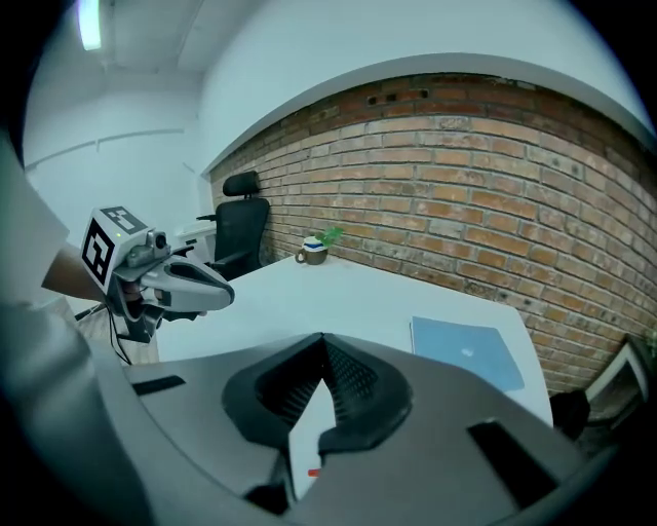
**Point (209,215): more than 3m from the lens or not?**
no

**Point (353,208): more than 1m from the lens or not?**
no

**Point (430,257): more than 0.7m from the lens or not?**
no

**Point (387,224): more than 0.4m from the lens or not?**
yes

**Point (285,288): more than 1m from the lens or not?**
no

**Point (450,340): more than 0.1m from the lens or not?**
yes

